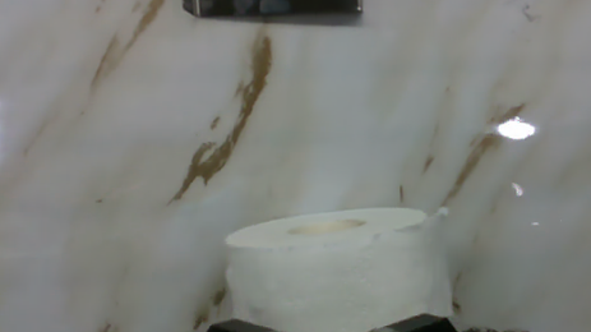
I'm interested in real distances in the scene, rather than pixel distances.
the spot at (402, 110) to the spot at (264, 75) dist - 3.3 inches.
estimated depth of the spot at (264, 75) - 13.4 inches.
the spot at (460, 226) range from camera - 13.5 inches.
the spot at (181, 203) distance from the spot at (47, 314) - 4.0 inches.
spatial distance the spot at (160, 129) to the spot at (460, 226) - 7.4 inches.
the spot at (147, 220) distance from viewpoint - 13.7 inches.
